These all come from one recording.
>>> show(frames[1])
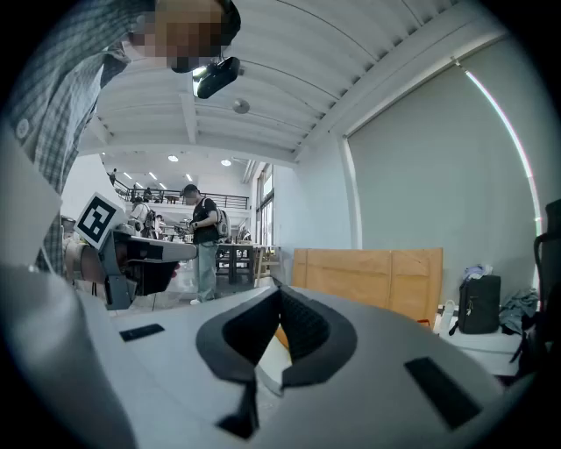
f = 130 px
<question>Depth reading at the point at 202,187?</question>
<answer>6.10 m.</answer>
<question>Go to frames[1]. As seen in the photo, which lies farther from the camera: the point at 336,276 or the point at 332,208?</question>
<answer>The point at 332,208.</answer>
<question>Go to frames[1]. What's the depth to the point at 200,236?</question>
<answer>1.58 m.</answer>
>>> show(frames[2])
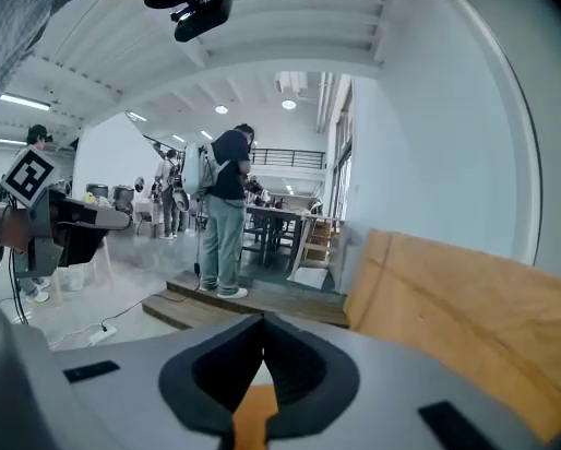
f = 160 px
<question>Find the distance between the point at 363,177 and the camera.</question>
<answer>1.91 m.</answer>
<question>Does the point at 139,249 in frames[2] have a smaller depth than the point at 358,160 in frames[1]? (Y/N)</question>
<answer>N.</answer>
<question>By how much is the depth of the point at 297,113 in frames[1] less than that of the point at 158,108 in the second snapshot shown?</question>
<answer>4.21 m.</answer>
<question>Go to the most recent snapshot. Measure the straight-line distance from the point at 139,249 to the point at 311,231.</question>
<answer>2.78 m.</answer>
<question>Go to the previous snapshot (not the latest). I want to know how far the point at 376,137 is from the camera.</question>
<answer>1.16 m.</answer>
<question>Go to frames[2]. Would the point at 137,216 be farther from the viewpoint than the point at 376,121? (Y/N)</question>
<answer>Y.</answer>
